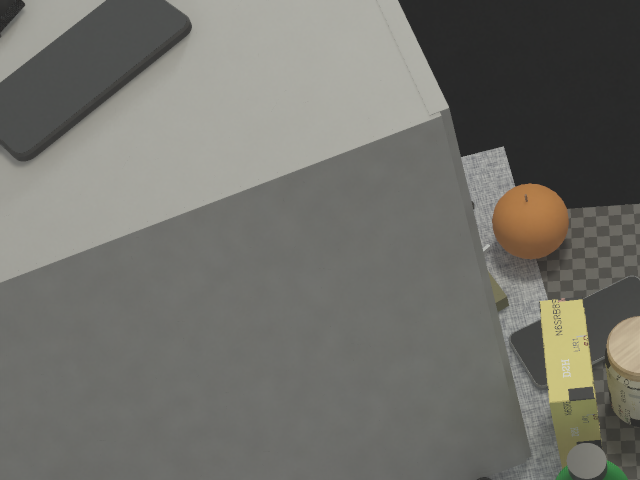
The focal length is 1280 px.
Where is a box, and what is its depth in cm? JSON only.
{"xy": [569, 374], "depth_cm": 105.8}
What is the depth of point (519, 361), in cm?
126.6
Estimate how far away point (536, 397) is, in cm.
124.2
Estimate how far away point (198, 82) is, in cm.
86.9
